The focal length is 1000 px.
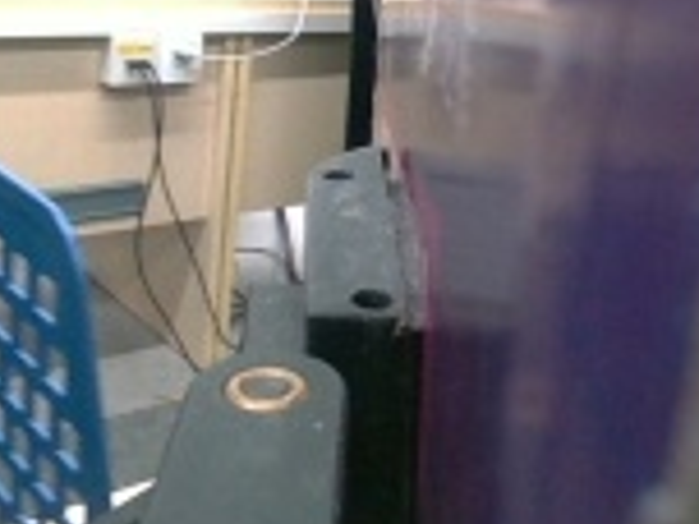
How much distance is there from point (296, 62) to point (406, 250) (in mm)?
1743

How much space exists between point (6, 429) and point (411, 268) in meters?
0.237

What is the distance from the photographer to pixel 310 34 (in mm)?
1794

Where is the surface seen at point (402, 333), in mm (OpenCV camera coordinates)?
(5, 6, 91)

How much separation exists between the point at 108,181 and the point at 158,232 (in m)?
0.237

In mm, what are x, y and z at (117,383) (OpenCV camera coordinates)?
(-431, 222, 1862)

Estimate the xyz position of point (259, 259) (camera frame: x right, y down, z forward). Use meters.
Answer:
(-0.205, -0.009, 2.272)

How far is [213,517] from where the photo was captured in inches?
2.58

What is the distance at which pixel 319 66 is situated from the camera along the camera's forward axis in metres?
1.840

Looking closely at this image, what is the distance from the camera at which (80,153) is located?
1.606 metres

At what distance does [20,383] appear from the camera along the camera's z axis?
291mm

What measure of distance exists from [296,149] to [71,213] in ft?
1.496

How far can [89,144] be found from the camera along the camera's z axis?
1.608m

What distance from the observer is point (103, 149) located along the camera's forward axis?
63.98 inches

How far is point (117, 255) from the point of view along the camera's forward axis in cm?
210.2

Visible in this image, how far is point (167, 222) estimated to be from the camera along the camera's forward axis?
177.5 centimetres
